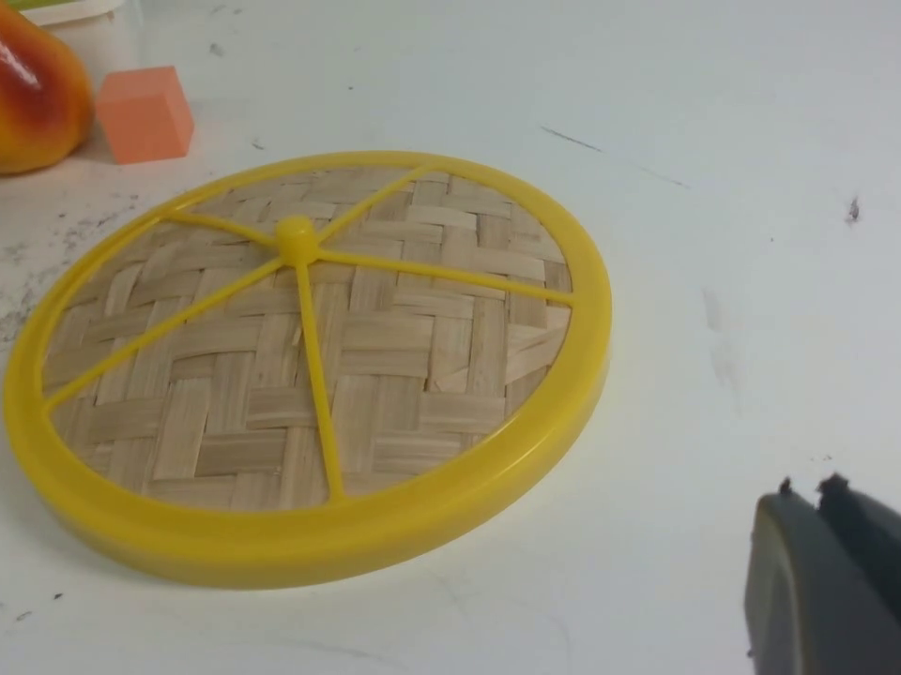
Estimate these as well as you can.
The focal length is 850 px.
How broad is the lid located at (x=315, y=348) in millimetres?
207 mm
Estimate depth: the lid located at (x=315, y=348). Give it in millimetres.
283 mm
